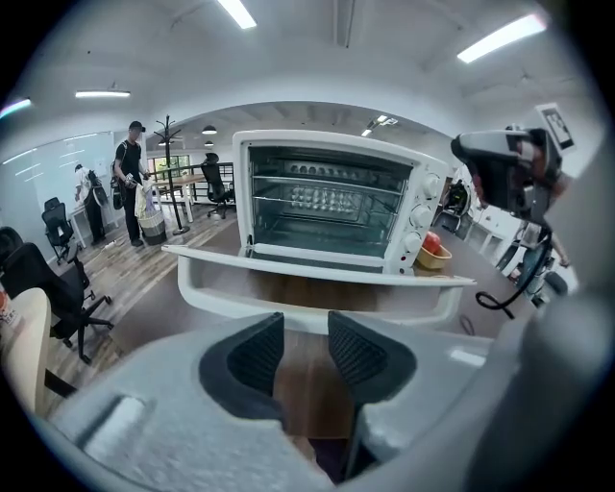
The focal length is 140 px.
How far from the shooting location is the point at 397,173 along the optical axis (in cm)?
27.3

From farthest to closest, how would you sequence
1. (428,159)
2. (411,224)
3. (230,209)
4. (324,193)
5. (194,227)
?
(230,209) > (194,227) > (324,193) > (411,224) > (428,159)

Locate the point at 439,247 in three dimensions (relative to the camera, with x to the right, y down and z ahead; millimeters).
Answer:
(453, 17, 395)

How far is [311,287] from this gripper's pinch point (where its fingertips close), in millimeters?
167

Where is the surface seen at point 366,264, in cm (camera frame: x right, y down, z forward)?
(14.4, 5.4, 33.3)

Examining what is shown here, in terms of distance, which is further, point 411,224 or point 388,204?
point 388,204

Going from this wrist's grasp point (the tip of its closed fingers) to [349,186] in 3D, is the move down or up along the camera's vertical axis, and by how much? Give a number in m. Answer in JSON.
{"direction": "up", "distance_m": 0.158}

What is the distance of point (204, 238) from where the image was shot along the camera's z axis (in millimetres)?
1758

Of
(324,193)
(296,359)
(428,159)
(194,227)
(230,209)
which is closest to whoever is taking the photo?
(296,359)

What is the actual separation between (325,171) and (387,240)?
11.13 inches

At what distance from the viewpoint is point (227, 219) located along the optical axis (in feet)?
7.63

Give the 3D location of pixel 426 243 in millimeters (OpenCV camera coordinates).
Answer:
(384, 4, 392)

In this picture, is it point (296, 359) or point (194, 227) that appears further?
point (194, 227)

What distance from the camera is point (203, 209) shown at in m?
2.70

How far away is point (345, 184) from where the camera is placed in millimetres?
254

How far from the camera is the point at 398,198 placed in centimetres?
27.8

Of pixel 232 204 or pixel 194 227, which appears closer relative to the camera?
pixel 194 227

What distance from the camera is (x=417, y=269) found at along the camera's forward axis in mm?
358

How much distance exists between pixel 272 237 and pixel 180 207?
3.90 meters

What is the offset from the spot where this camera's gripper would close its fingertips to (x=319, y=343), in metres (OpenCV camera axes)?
(0.010, 0.090, 0.071)

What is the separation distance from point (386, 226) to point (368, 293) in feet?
0.56

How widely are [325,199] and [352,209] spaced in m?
0.11

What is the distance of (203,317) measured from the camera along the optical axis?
18.9 centimetres

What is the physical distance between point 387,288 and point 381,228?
152mm

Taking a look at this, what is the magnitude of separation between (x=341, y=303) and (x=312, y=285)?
64 mm

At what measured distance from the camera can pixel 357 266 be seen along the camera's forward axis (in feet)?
1.09

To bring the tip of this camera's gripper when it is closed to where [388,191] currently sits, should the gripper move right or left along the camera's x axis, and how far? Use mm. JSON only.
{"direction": "right", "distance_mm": 151}
